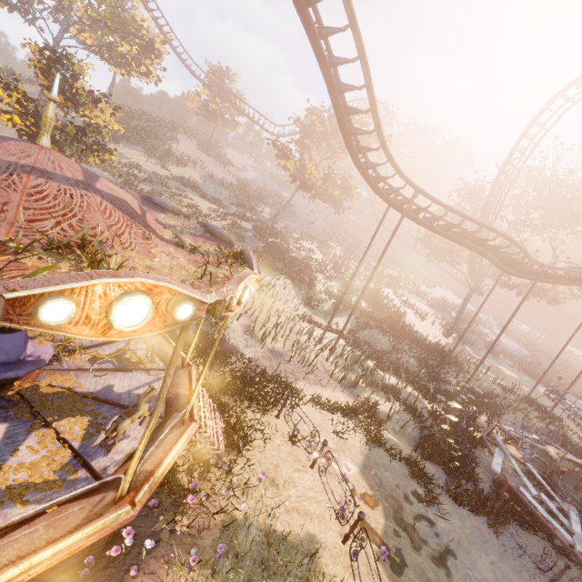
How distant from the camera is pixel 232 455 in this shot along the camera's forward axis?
7879mm

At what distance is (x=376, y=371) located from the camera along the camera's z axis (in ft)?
56.5

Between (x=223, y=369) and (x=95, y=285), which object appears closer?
(x=95, y=285)

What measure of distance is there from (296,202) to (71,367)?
5300 cm

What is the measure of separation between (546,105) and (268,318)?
74.2 feet

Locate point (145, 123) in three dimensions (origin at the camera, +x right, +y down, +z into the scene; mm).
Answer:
(-21464, -24828, 43062)

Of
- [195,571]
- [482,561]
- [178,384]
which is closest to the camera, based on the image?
[195,571]

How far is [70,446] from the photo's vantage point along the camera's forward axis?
4.96 meters

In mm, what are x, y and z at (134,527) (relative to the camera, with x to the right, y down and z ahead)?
(-3085, 4659, 5723)

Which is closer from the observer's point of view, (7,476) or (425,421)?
(7,476)

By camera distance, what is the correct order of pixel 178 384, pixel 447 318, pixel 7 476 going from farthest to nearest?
pixel 447 318 → pixel 178 384 → pixel 7 476

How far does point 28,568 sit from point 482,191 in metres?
38.6

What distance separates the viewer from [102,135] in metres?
15.7

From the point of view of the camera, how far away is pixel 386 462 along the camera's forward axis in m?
10.2

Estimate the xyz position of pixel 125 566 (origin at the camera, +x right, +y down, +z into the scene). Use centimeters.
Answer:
(-294, 487, 515)

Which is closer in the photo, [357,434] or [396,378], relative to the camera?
[357,434]

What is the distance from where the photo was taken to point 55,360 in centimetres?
650

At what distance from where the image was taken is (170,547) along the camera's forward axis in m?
5.64

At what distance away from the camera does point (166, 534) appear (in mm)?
5797

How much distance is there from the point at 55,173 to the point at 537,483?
1984cm

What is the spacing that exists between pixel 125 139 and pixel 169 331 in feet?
114

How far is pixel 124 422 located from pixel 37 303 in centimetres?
383

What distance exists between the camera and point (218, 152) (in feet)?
168
